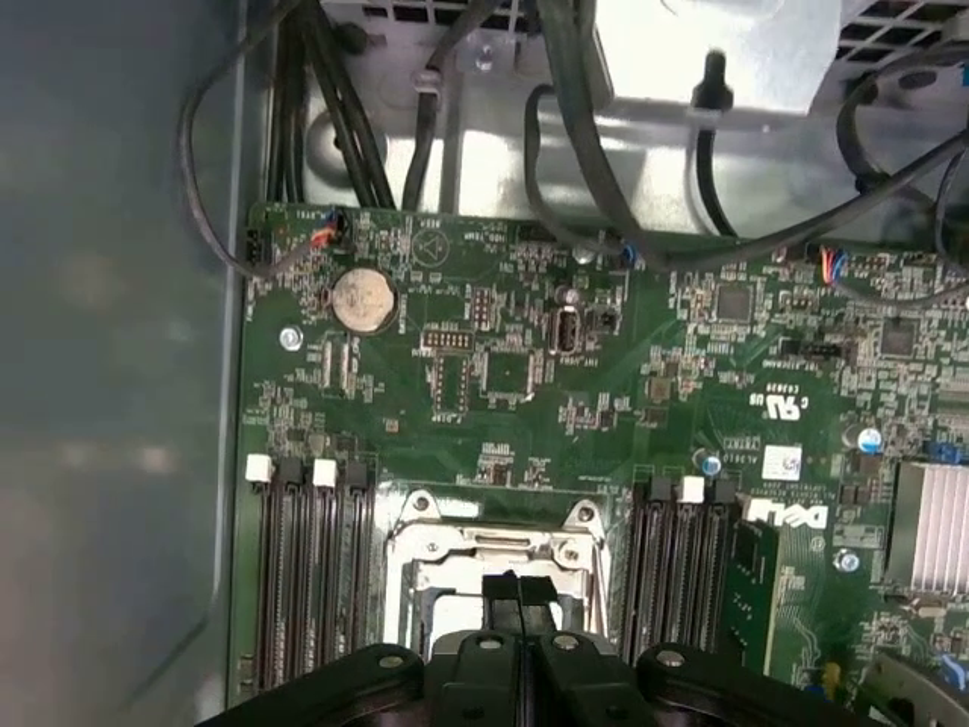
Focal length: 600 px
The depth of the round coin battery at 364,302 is 7.6 inches.
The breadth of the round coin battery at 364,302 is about 0.8 inches.
